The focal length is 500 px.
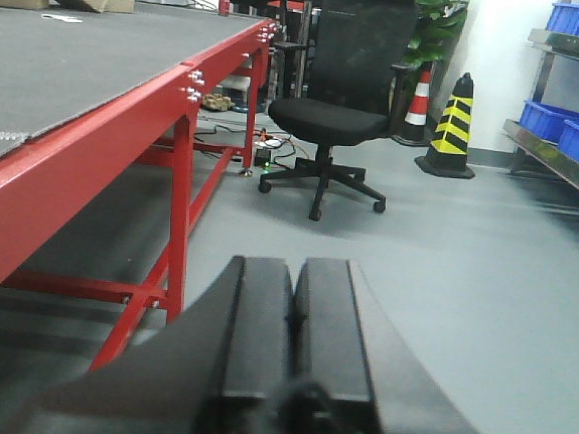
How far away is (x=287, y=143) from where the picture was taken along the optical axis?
3060 mm

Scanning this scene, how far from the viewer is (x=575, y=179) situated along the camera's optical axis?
231.0 cm

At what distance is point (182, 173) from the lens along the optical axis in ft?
4.047

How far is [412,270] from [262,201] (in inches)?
29.68

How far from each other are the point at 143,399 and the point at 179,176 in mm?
1198

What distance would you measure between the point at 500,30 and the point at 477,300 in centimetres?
188.7

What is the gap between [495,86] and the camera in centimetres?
302.3

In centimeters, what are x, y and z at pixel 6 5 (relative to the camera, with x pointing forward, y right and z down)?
(170.9, -99.3, -74.3)

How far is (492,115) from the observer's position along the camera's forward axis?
121.67 inches

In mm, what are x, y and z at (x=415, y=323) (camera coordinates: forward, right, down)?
(1613, 398, 337)

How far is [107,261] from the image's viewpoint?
171.3 cm

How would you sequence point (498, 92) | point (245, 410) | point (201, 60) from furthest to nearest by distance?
point (498, 92), point (201, 60), point (245, 410)

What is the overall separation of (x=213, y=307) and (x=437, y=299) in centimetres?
175.5

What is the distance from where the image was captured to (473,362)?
1484 millimetres

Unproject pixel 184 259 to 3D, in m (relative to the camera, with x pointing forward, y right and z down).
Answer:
(1.343, -0.280, 0.113)

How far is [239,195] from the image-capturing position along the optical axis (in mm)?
2323

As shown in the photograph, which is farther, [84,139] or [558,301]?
[558,301]

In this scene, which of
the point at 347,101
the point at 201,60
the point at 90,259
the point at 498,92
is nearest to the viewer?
the point at 201,60

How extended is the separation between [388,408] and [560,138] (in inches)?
113.19

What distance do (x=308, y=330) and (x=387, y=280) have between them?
1.775 metres

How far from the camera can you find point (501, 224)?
2.413 meters

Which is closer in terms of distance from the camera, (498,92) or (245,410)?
(245,410)

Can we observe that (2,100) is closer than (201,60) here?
Yes
